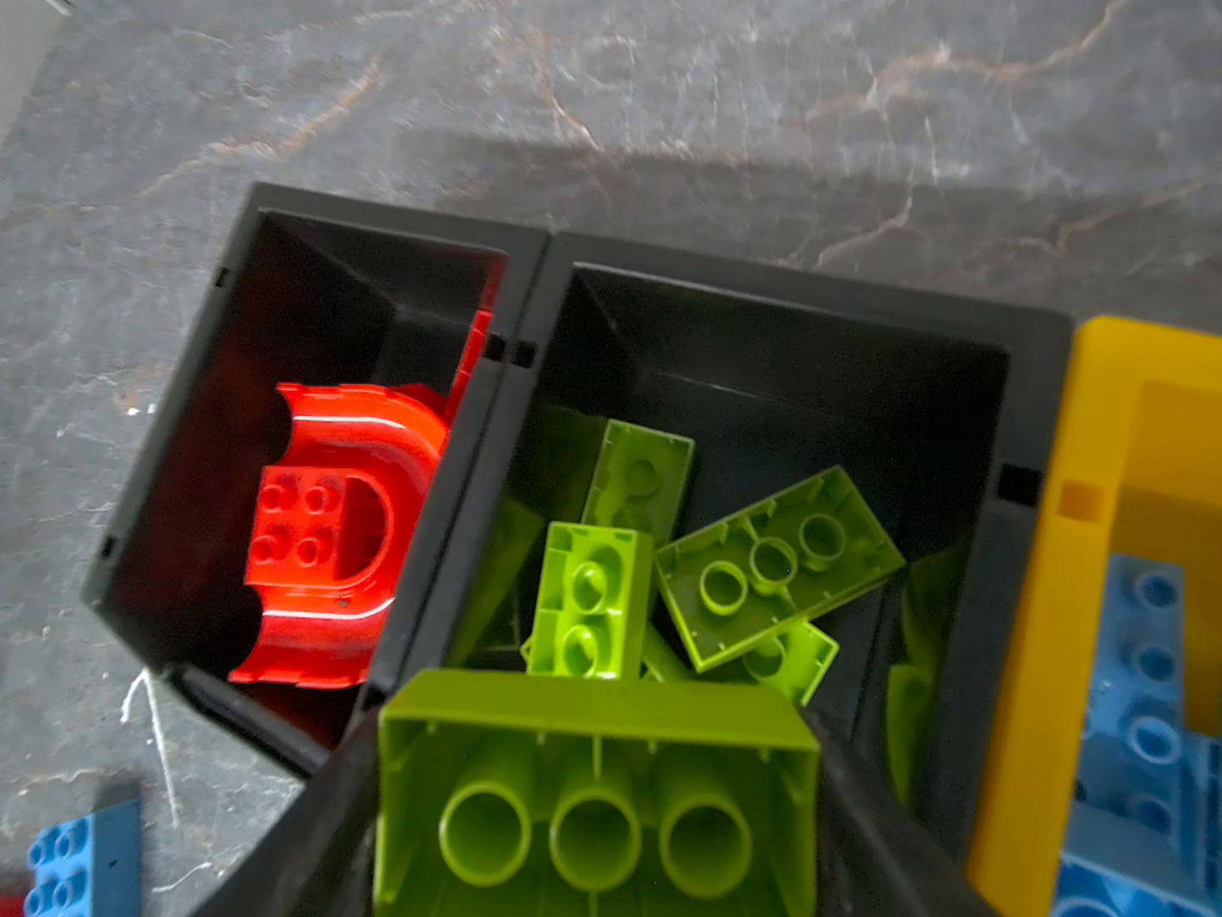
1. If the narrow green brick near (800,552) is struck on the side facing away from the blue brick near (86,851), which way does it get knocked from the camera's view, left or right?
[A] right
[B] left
B
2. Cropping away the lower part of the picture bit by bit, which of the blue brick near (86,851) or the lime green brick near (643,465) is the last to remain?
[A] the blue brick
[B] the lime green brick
B
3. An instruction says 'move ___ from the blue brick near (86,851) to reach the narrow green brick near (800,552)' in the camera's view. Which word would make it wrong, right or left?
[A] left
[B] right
A
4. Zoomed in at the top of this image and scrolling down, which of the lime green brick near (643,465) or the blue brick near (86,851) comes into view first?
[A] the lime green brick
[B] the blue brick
A
